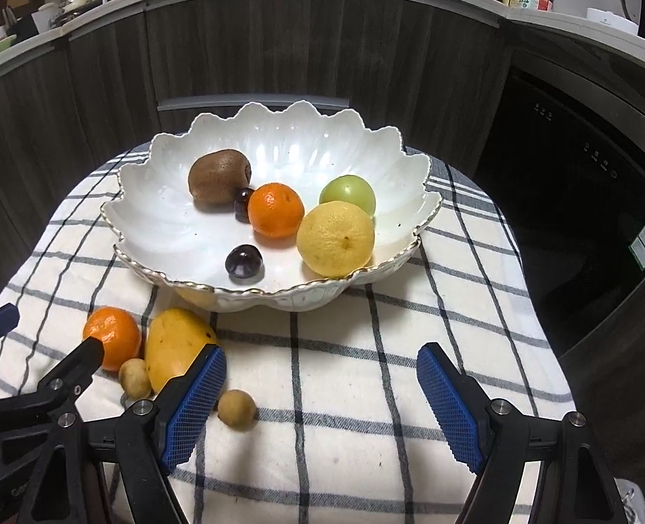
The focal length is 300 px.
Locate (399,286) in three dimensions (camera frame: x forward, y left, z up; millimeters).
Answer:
(236, -63, -20)

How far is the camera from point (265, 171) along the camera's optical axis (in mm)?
323

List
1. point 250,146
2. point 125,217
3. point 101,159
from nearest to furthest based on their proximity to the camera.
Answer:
1. point 125,217
2. point 250,146
3. point 101,159

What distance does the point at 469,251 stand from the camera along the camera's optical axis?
0.270m

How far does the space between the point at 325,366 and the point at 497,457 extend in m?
0.143

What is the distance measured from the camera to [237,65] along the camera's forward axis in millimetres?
637

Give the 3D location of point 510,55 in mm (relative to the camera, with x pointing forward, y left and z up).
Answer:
(497, -478, 529)

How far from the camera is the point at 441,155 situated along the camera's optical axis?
788 millimetres

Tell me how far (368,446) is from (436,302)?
126 mm

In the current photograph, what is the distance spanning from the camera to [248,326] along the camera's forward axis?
20.3 cm

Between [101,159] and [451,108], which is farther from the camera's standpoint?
[101,159]

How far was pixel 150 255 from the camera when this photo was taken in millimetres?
201

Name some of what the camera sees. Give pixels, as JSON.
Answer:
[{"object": "dark appliance", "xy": [580, 206]}]

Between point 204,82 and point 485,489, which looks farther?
point 204,82

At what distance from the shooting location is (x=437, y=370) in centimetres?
9.3

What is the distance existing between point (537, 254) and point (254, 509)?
62.0 centimetres

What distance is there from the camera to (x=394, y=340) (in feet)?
0.664

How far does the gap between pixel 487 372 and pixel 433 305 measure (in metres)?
0.070
